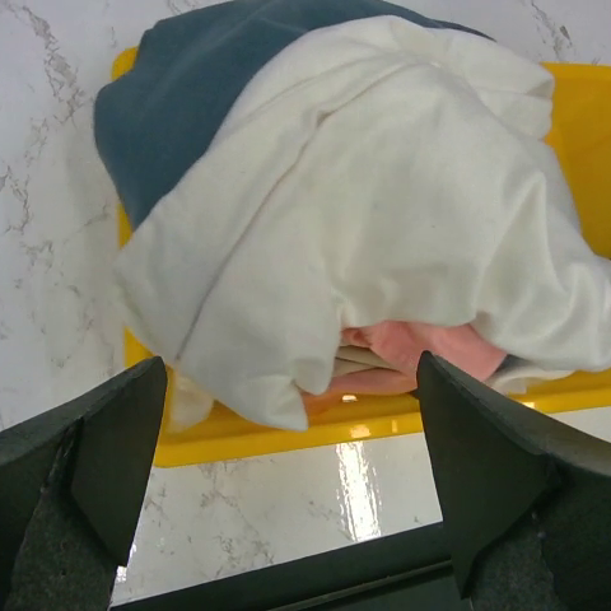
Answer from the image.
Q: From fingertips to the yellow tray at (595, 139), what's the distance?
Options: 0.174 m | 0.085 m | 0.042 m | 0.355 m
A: 0.355 m
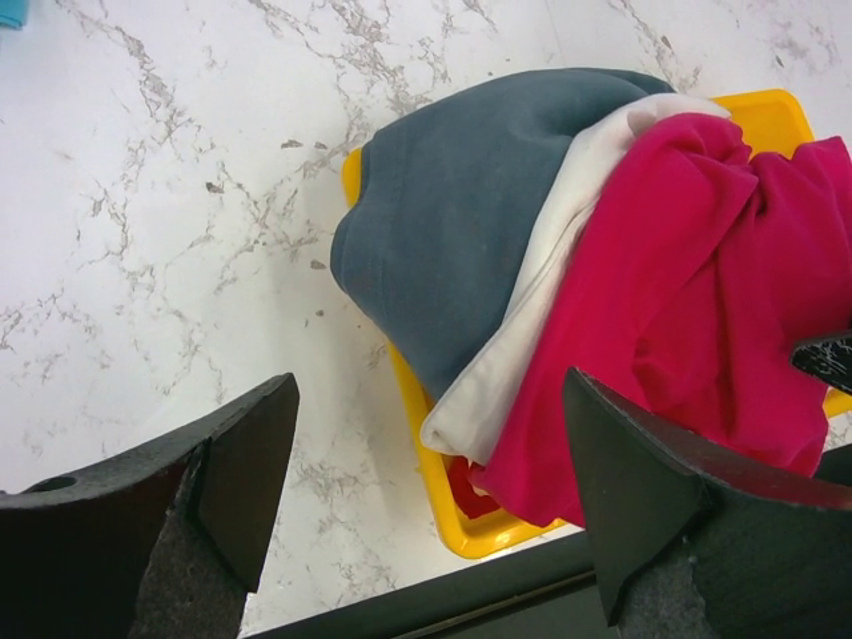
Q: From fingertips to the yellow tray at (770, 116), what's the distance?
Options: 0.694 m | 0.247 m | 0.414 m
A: 0.414 m
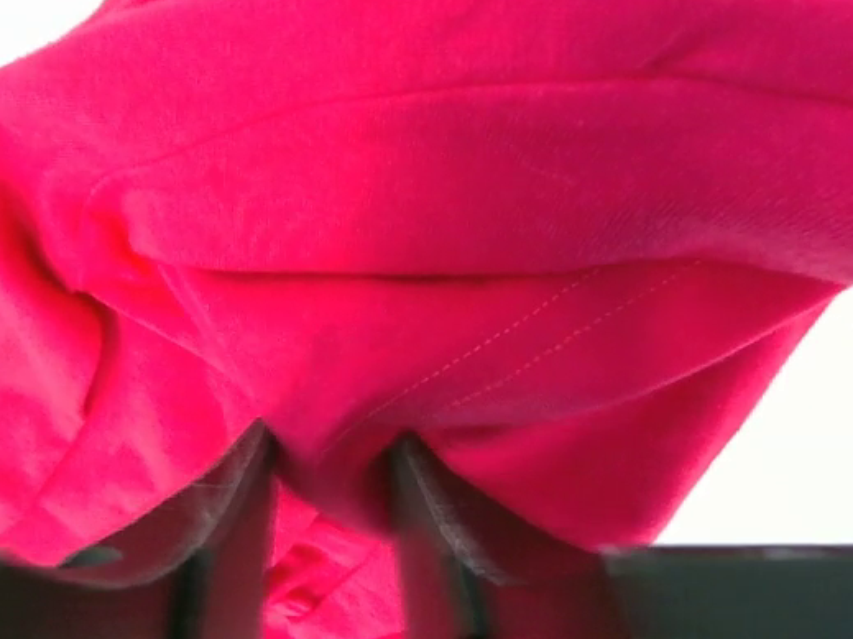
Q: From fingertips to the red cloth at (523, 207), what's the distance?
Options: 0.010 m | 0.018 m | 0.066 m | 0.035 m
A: 0.066 m
